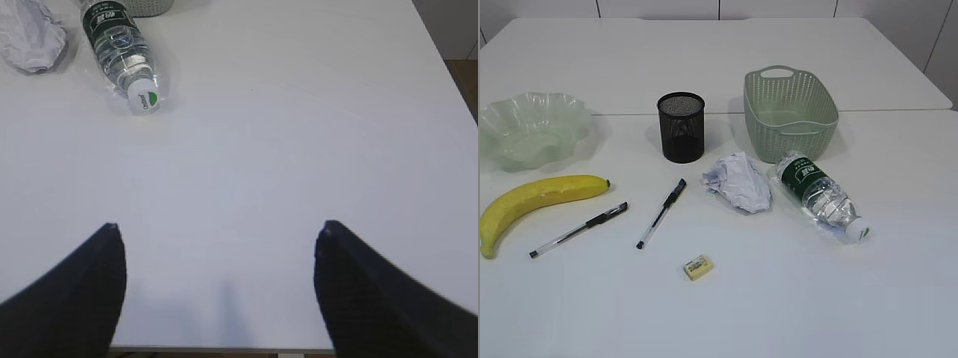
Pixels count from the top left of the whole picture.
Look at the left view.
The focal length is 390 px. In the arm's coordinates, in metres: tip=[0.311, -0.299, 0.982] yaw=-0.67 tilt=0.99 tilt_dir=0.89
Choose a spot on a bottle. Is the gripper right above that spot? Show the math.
Bottle: at (122, 51)
Going straight down, the gripper lands at: (211, 334)
Offset right in the image ≈ -0.096 m
Offset up in the image ≈ 0.280 m
Image right, in the arm's axes = (cos(yaw), sin(yaw)) = (cos(-0.67), sin(-0.67)) = (0.784, -0.621)
Image up, in the arm's axes = (-sin(yaw), cos(yaw)) = (0.621, 0.784)
Move = offset right × image right + offset up × image up = -0.096 × (0.784, -0.621) + 0.280 × (0.621, 0.784) = (0.099, 0.279) m
New position = tip + move = (0.311, -0.299) + (0.099, 0.279) = (0.410, -0.020) m
Distance to move = √(0.099² + 0.279²) = 0.296 m
Lined up (within 0.02 m)? 0.296 ≥ 0.02, so no
